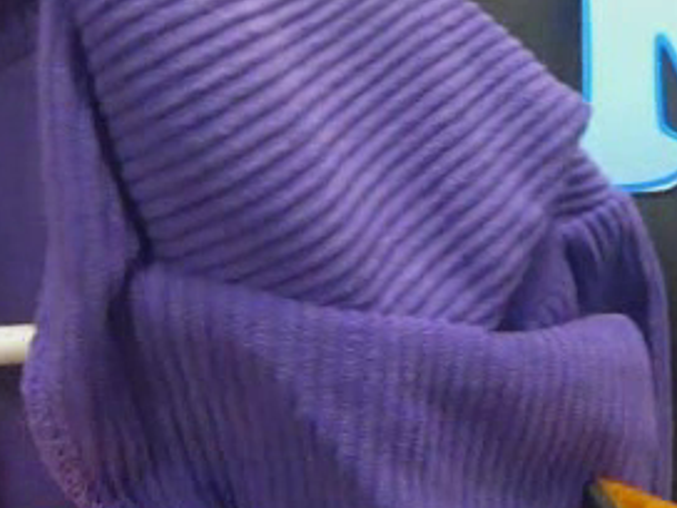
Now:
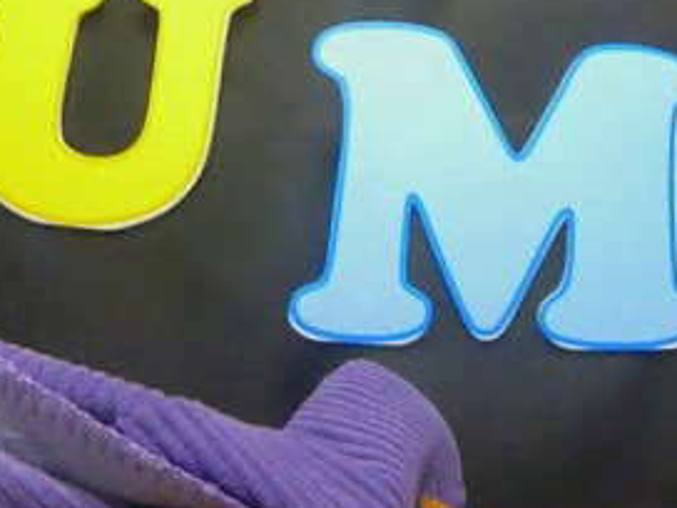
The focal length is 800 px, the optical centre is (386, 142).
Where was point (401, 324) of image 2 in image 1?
[662, 168]
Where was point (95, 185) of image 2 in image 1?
hidden
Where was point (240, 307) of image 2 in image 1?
hidden
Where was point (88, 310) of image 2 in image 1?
hidden
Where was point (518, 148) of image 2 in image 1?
out of view
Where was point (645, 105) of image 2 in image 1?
out of view
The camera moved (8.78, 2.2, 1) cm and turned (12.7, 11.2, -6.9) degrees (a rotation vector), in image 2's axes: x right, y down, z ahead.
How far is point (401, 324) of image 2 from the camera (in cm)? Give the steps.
In image 1: (662, 168)
Lens distortion: too large to triangulate
Estimated depth ≈ 67.5 cm
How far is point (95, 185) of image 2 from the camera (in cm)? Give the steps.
In image 1: hidden, so can't triangulate
Estimated depth ≈ 75.4 cm
